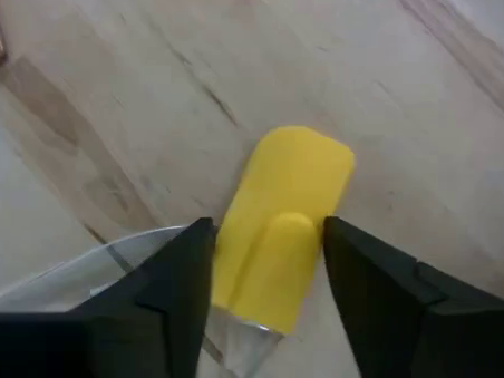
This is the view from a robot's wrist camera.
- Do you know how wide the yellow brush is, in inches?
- 1.1 in wide.
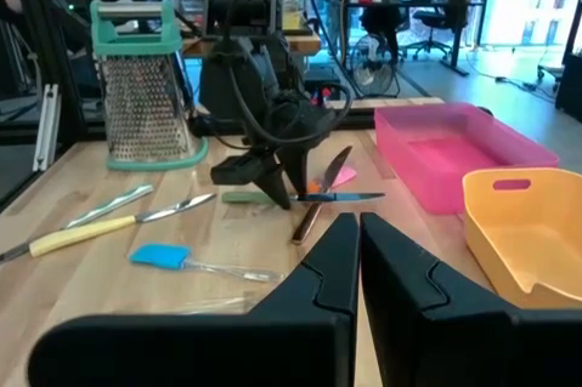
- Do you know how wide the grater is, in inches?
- 4.6 in wide.
